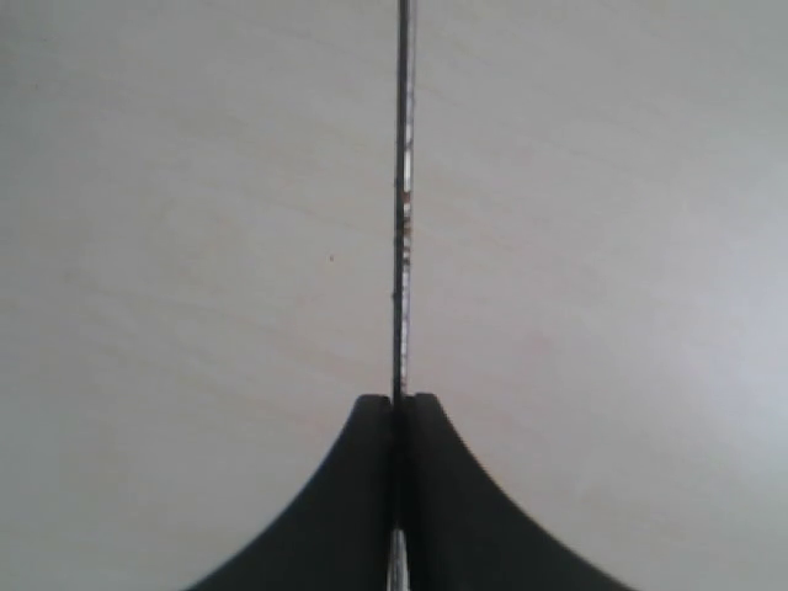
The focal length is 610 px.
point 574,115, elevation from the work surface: 0 cm
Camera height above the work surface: 22 cm
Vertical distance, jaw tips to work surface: 12 cm
